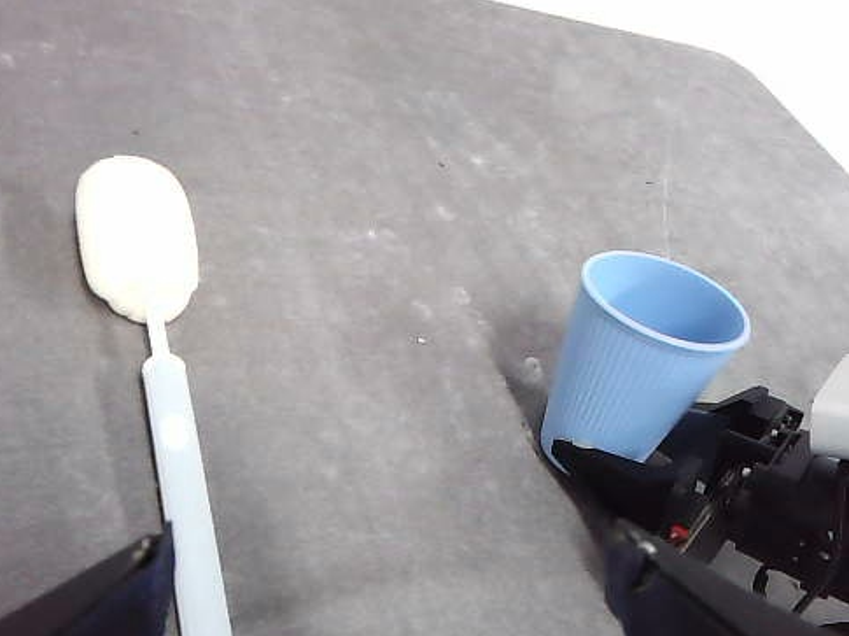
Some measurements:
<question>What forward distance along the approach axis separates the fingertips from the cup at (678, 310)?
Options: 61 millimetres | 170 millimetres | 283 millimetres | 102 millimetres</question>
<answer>283 millimetres</answer>
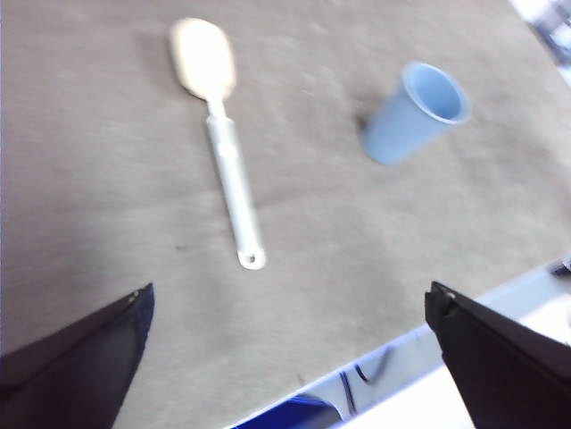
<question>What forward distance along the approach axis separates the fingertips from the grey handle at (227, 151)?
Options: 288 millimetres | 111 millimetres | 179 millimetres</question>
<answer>288 millimetres</answer>
